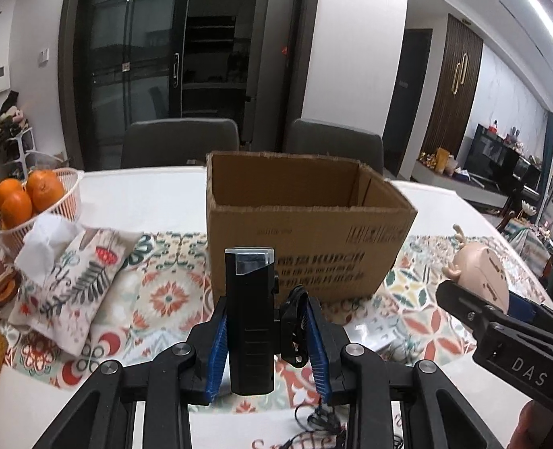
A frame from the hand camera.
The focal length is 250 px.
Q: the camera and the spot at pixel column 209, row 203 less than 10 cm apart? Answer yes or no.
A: no
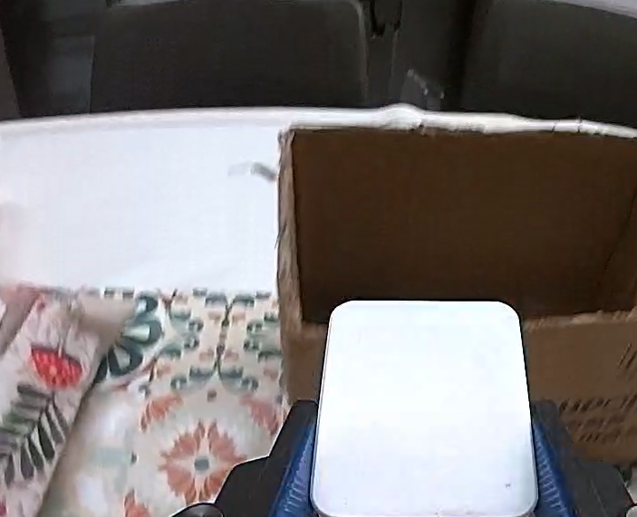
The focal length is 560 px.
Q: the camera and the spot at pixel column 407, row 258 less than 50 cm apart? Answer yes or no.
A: yes
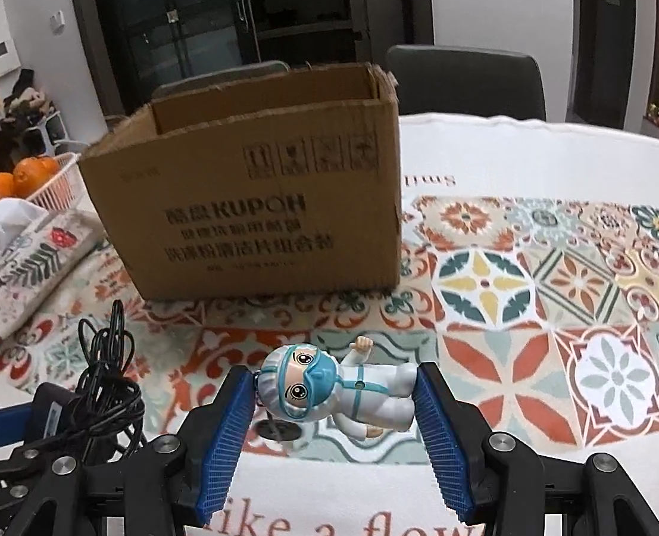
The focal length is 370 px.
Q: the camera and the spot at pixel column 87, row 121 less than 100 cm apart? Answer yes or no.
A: no
